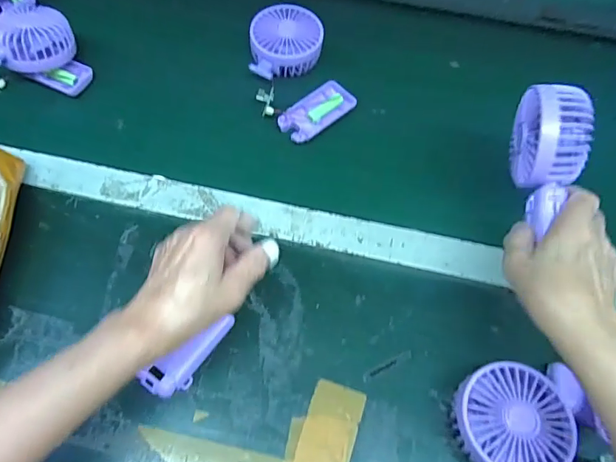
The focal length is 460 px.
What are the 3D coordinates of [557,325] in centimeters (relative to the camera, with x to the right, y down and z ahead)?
(16.6, 6.4, 32.1)

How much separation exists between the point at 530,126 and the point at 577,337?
7.05 inches

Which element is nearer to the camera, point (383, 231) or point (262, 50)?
point (383, 231)

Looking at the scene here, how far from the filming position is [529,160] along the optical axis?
0.399 metres

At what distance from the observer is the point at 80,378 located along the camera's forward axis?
0.878 feet

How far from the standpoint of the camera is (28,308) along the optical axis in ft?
1.351

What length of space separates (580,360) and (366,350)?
17.1 centimetres

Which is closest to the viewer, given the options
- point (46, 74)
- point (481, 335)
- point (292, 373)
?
point (292, 373)

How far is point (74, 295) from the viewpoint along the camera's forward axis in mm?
423

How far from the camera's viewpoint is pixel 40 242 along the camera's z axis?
0.441 m

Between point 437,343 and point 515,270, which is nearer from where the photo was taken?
point 515,270

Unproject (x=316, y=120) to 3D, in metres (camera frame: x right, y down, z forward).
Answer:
(0.008, -0.129, 0.540)

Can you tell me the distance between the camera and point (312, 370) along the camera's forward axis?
1.350 ft

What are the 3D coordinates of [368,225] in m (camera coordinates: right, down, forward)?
(0.061, -0.005, 0.480)

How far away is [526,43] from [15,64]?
0.692 meters

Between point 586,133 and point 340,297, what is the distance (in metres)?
0.249

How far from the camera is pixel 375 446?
38.8 centimetres

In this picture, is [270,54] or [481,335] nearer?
[481,335]

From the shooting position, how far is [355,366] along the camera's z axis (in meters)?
0.418

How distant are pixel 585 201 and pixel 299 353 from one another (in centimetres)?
26.2

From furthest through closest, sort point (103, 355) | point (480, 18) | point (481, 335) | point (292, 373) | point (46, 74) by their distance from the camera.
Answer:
point (480, 18) → point (46, 74) → point (481, 335) → point (292, 373) → point (103, 355)

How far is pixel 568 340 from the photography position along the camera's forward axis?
316 millimetres

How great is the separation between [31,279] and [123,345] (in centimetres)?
21.1
